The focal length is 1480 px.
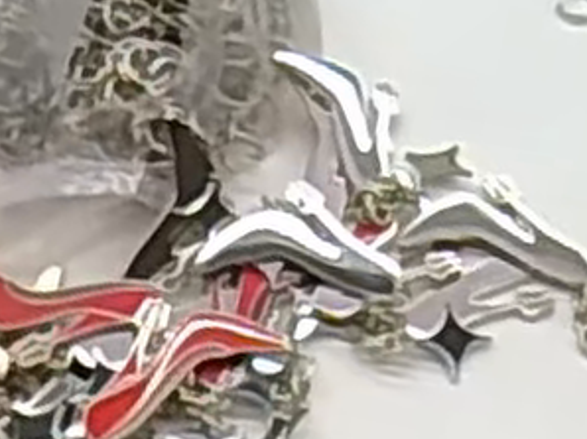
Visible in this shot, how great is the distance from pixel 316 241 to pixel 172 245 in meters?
0.035

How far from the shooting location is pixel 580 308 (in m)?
0.356

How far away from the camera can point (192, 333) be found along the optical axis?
343 millimetres

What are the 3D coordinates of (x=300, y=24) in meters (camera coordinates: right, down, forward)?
(0.002, -0.051, 0.388)

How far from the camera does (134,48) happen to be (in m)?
0.368

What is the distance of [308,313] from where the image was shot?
1.159ft

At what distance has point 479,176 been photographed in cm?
37.5

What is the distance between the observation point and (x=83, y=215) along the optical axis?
369mm

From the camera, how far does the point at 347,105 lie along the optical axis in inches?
15.11

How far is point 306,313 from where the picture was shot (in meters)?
0.353

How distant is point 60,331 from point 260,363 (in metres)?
0.046

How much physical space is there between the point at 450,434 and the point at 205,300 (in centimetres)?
6.6

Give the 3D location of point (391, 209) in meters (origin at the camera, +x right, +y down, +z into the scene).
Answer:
(0.024, -0.002, 0.368)

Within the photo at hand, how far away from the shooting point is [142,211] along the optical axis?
1.219 feet

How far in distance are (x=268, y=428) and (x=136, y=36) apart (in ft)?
0.351

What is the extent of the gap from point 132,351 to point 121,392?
10 millimetres

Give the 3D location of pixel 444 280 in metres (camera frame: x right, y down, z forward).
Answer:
(0.036, 0.015, 0.359)

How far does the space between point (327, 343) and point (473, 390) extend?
0.117 ft
